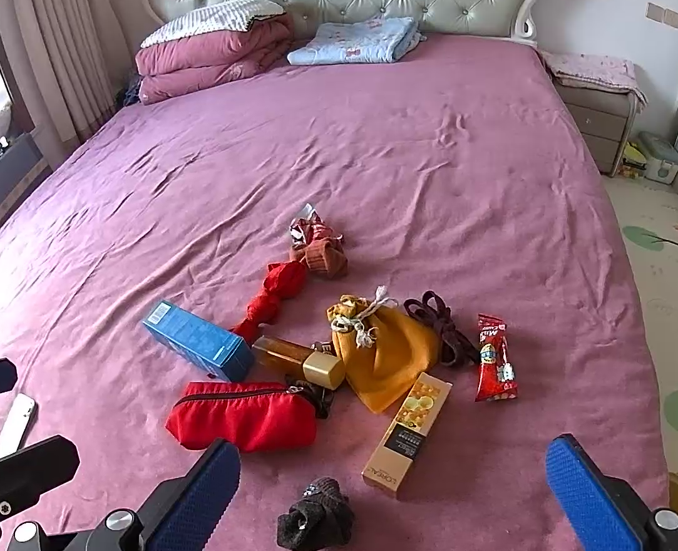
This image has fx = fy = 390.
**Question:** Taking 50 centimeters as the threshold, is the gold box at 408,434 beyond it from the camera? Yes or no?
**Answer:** No.

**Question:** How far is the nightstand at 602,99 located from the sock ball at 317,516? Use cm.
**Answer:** 175.0 centimeters or so.

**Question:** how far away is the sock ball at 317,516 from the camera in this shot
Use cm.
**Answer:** I'd say 27.7 centimeters.

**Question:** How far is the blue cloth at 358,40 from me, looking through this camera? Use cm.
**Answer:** Somewhere near 134.2 centimeters.

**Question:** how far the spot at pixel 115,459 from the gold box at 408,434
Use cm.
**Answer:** roughly 37.4 centimeters

